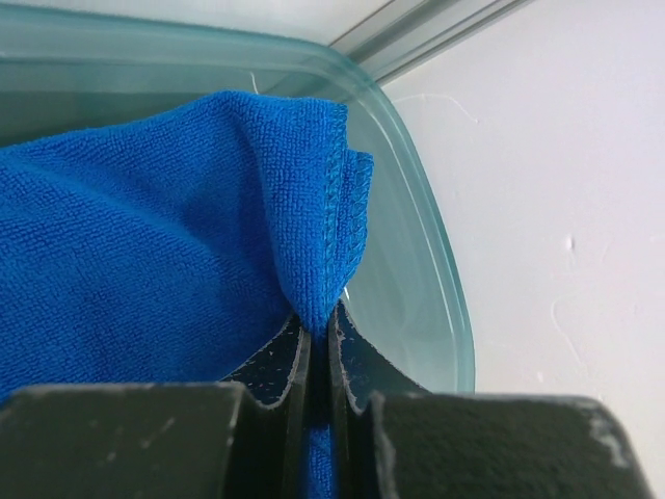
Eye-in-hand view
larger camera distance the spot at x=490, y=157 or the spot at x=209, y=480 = The spot at x=490, y=157
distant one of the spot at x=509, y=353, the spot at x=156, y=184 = The spot at x=509, y=353
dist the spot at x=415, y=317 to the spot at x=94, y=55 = 0.226 m
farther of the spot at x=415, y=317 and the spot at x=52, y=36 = The spot at x=415, y=317
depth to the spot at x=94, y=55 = 0.145 m
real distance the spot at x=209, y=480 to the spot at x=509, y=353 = 0.271 m
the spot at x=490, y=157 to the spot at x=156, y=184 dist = 0.186 m
